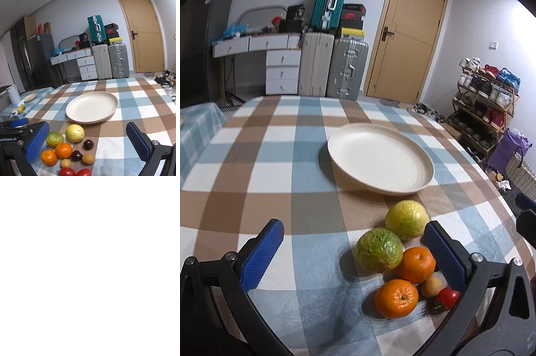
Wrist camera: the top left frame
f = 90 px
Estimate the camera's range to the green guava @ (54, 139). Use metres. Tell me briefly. 0.194 m.
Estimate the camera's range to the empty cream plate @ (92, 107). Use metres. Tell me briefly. 0.357 m.
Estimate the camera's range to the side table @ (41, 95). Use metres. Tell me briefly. 0.905 m.
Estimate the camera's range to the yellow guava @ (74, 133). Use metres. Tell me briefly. 0.203 m.
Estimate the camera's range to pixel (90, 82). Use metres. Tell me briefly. 0.651 m.
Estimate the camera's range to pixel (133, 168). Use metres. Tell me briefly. 0.117 m.
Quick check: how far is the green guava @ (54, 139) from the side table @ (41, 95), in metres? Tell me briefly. About 0.827 m apart.
